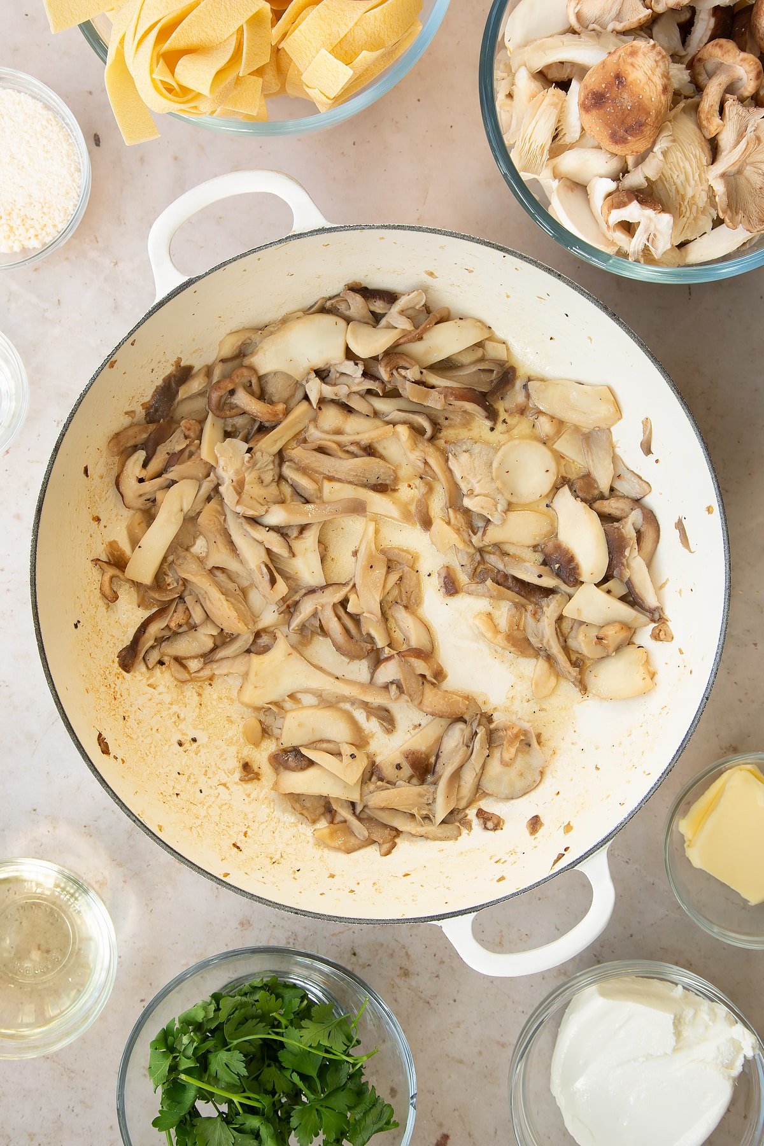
I want to know how far the pan handle @ (216, 194) is from the white enamel pan @ (204, 728). Answer in a sentence.
From the pan handle @ (216, 194) to the white enamel pan @ (204, 728) it is 24.9 centimeters.

Would the dark rim of pan @ (121, 344) make it through a 60 centimeters-wide passage? Reply YES or NO.
YES

Would the white enamel pan @ (204, 728) make it through a 74 centimeters-wide passage? Reply YES or NO.
YES

